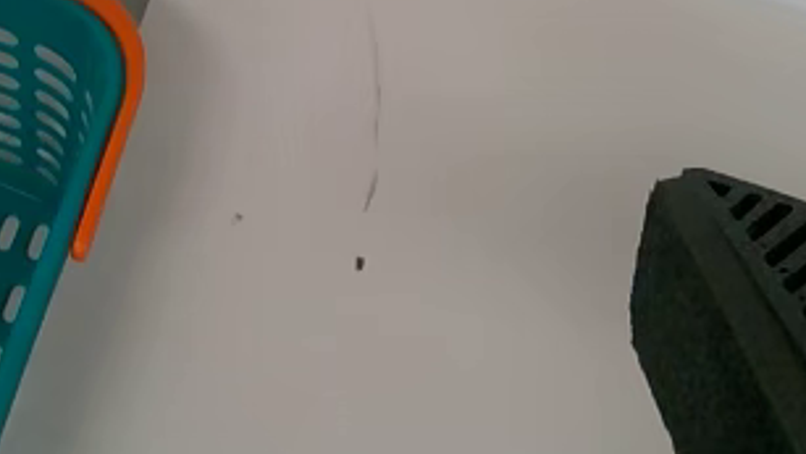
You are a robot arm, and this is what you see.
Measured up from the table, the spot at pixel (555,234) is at 0.0 cm.
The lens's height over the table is 43.1 cm.
